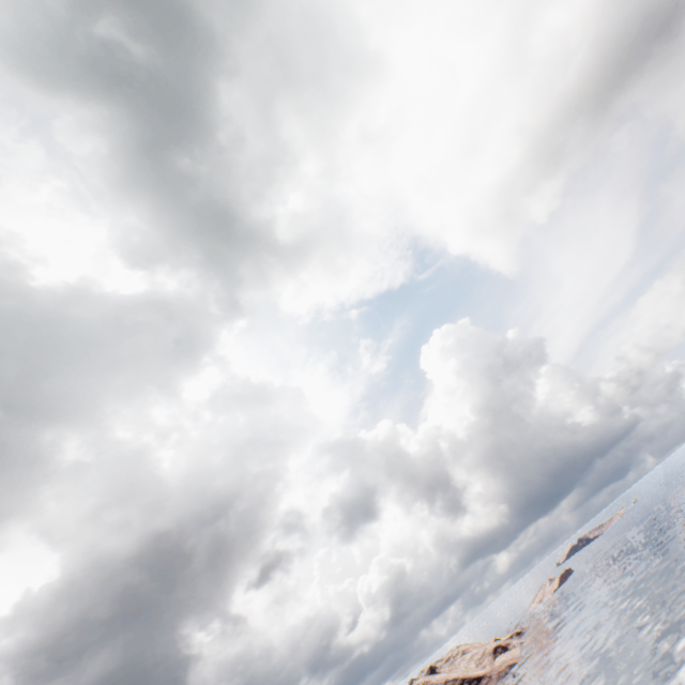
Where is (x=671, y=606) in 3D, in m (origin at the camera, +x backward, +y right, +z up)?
(-56.72, 54.50, -43.69)

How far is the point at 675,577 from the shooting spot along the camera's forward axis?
216ft

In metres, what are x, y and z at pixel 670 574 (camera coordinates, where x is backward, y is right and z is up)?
(-69.12, 66.21, -46.77)

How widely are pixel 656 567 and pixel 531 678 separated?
37.9 m

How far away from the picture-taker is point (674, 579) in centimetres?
6525

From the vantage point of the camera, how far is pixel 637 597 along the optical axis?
71.4 metres

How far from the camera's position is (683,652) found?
142 feet

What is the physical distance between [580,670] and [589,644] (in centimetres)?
1041

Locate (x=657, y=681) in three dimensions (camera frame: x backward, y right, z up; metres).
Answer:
(-42.16, 38.80, -41.70)

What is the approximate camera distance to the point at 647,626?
56.9 meters

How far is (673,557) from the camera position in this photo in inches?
3012

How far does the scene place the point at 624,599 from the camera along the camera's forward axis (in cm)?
7588

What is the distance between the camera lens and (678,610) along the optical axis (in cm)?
5384

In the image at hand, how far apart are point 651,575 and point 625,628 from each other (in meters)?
23.3

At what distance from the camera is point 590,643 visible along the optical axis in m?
68.6
